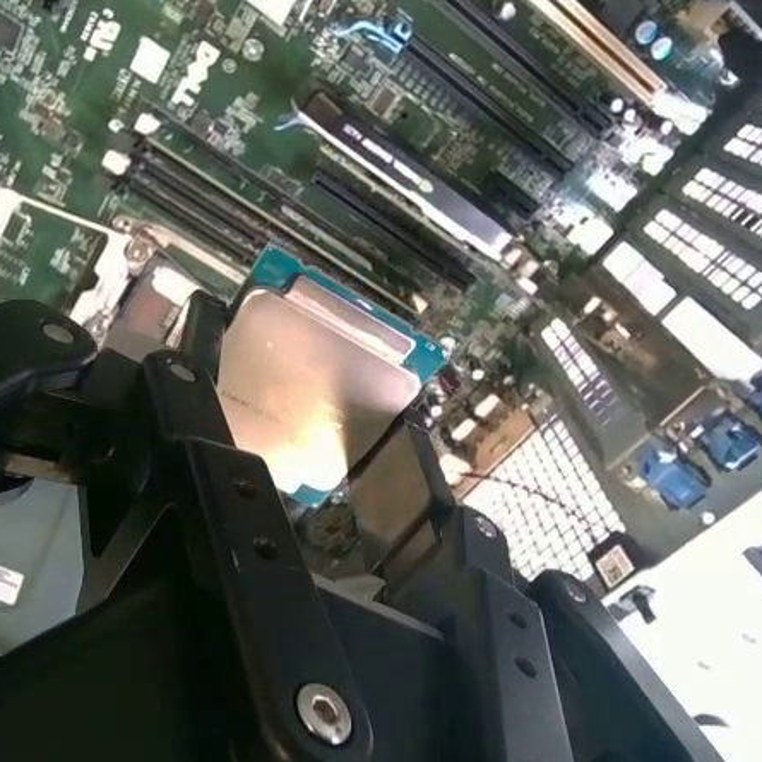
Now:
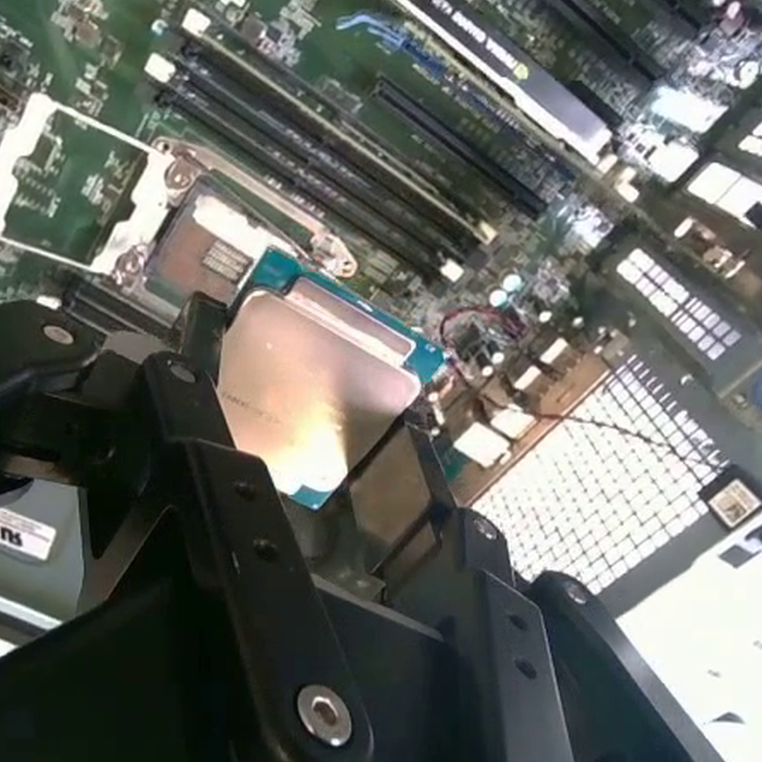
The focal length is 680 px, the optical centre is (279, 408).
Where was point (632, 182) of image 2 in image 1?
[532, 276]
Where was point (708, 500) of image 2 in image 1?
[595, 562]
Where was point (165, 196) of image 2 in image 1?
[125, 268]
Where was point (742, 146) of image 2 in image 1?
[646, 230]
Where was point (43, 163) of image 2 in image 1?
[14, 237]
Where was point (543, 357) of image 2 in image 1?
[478, 410]
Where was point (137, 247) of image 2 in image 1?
[102, 311]
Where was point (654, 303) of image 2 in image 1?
[567, 372]
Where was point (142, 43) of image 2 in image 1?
[101, 137]
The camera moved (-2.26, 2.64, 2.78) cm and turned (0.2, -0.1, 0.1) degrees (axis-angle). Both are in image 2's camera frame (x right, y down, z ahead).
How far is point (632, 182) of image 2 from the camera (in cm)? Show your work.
In image 1: (532, 276)
Lens distortion: small
Corrected for the turn = (532, 276) rotated by (-0.2, 0.1, -0.1) degrees = (533, 278)
Disparity in x = 533 − 632 = -99 px
Pixels from centre = 533 − 279 = 254 px
Depth = (focal length × move right − pixels from centre × move ahead) ÷ disparity = (680 × (-2.26) − 254 × 2.78) ÷ (-99) = (-1536.8 − 706.12) ÷ (-99) = -2242.92 ÷ (-99) = 22.7 cm
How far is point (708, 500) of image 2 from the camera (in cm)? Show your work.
In image 1: (595, 562)
Lens distortion: small
Corrected for the turn = (595, 562) rotated by (-0.2, 0.1, -0.1) degrees = (597, 564)
Disparity in x = 597 − 708 = -111 px
Pixels from centre = 597 − 279 = 318 px
Depth = (focal length × move right − pixels from centre × move ahead) ÷ disparity = (680 × (-2.26) − 318 × 2.78) ÷ (-111) = (-1536.8 − 884.04) ÷ (-111) = -2420.84 ÷ (-111) = 21.8 cm
